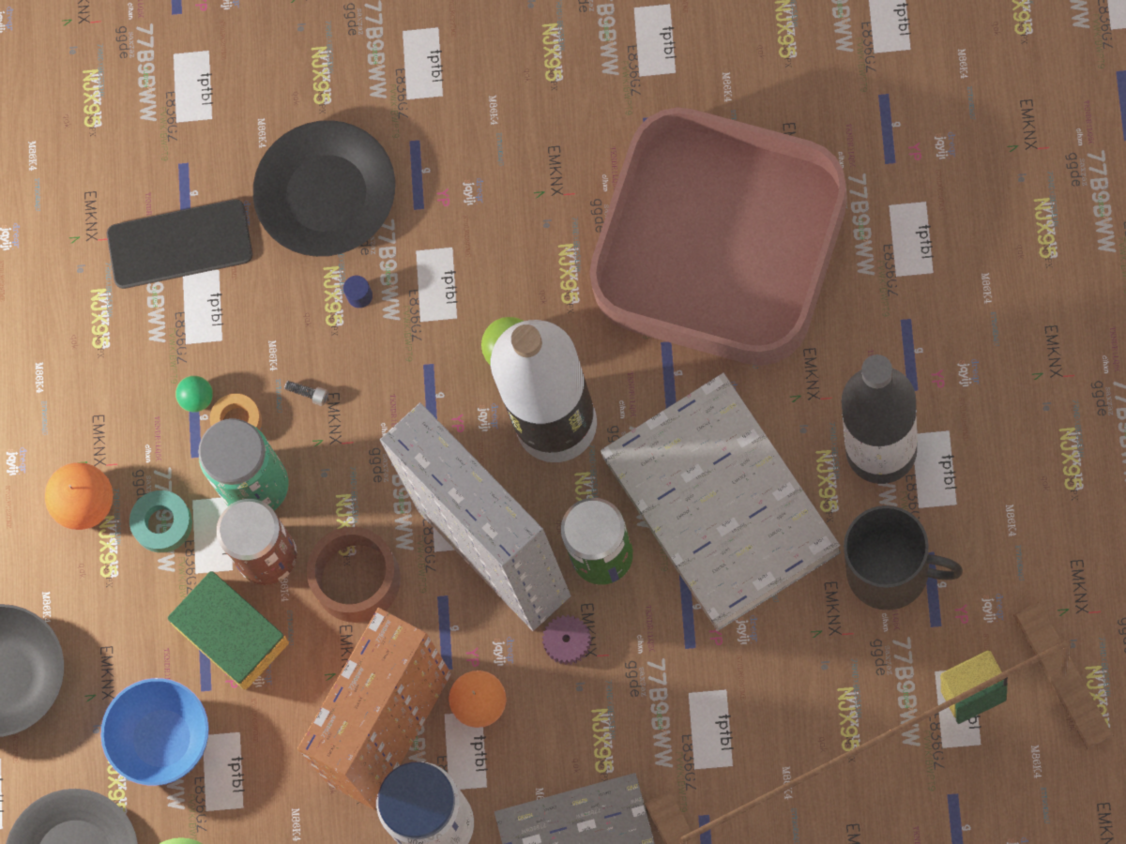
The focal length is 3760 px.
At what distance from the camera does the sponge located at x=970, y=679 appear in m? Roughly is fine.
Approximately 3.8 m.

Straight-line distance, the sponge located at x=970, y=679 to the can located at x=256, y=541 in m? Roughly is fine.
Approximately 0.8 m.

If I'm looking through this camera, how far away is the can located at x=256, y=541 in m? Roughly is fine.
Approximately 3.9 m.

